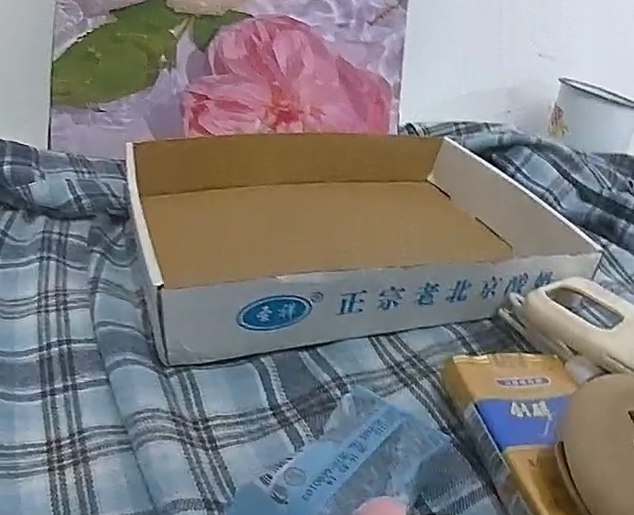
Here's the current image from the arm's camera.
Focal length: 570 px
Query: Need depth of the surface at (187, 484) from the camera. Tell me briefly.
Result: The depth of the surface at (187, 484) is 16.5cm.
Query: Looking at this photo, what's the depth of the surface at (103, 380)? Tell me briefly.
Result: From the viewpoint of this photo, the surface at (103, 380) is 22.2cm away.
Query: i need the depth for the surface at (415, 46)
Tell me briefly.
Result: Relative to the camera, the surface at (415, 46) sits at a depth of 59.2cm.
